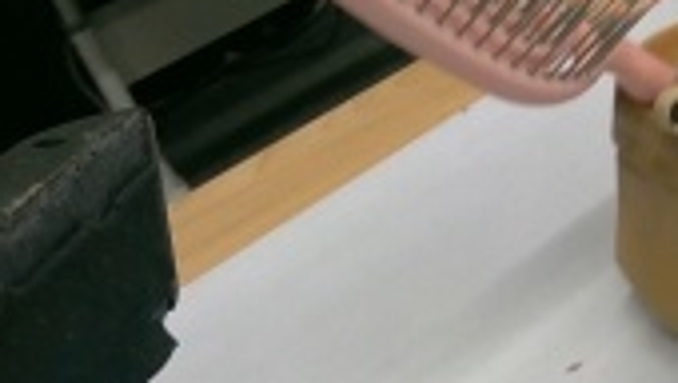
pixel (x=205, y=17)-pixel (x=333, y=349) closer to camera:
pixel (x=333, y=349)
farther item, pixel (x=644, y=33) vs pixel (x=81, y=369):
pixel (x=644, y=33)
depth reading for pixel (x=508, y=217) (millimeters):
327
